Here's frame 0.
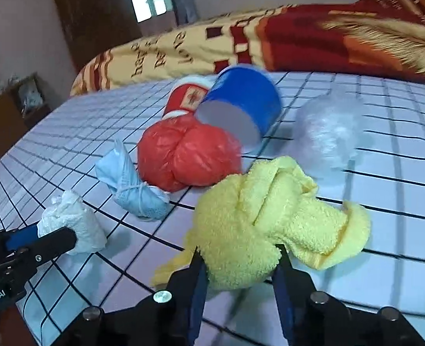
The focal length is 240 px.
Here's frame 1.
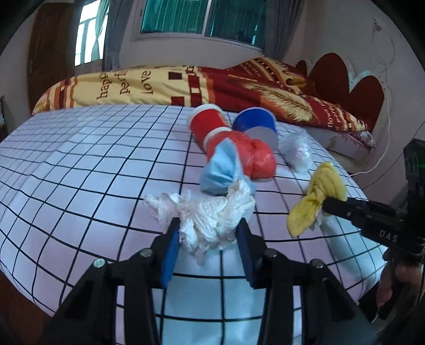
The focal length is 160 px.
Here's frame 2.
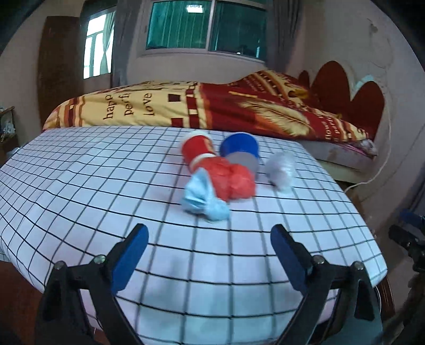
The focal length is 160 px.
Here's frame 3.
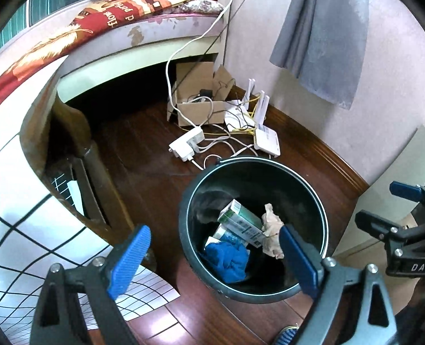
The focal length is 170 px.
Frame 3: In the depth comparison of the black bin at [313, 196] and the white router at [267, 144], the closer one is the black bin.
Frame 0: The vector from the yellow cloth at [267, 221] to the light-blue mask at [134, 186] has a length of 13.0cm.
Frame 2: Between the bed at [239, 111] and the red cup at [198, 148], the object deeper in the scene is the bed.
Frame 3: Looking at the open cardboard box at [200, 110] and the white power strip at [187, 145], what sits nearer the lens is the white power strip.
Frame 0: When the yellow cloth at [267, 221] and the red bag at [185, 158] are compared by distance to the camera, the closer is the yellow cloth.
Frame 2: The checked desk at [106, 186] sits 25.3cm from the camera.
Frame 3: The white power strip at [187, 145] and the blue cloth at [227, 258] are 39.0cm apart.
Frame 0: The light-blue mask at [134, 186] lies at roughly 19.6cm from the camera.
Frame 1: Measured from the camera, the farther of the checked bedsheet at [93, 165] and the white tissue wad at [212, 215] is the checked bedsheet.
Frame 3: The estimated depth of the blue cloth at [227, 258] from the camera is 33.0cm.
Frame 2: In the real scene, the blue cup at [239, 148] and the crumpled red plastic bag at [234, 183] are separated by 6.7cm, point to point.
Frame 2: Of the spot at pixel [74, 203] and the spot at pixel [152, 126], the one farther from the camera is the spot at pixel [152, 126].
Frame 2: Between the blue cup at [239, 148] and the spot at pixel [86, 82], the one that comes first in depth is the blue cup at [239, 148].
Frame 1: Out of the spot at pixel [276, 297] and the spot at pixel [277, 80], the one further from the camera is the spot at pixel [277, 80].
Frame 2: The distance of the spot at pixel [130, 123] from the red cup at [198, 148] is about 38.8cm.
